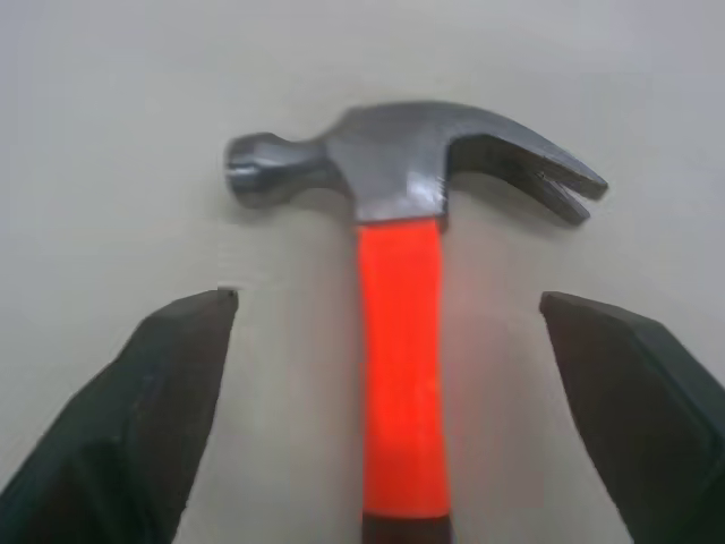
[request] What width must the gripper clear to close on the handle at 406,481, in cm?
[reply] Somewhere near 1.7 cm.
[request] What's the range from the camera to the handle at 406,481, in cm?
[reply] Depth: 9.5 cm.
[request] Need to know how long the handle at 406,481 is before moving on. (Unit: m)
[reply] It's about 0.066 m long.
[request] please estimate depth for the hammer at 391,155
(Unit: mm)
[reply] Depth: 115 mm.
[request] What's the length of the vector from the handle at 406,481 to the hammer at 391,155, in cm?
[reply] Close to 7.7 cm.
